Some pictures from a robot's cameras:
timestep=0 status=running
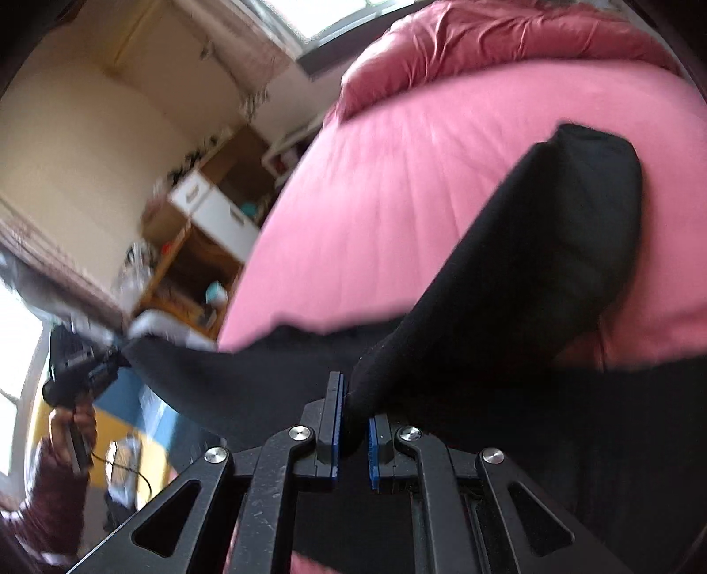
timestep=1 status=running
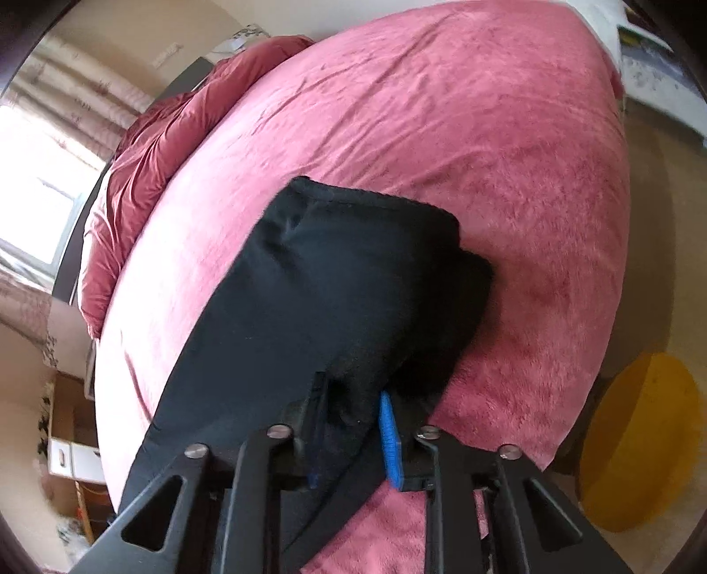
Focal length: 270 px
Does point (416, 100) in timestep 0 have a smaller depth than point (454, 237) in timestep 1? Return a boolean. false
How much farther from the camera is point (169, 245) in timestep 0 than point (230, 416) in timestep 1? 3.6ft
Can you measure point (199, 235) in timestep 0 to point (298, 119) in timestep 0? approximately 3.5ft
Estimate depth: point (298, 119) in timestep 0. approximately 5.2ft
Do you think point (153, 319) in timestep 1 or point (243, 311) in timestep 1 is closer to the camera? point (243, 311) in timestep 1
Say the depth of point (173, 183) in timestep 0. approximately 5.2ft
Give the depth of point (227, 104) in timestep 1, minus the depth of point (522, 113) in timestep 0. 1.5ft
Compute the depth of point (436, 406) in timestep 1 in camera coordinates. approximately 0.4ft
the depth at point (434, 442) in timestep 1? approximately 0.2ft
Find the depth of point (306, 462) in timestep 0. approximately 0.2ft
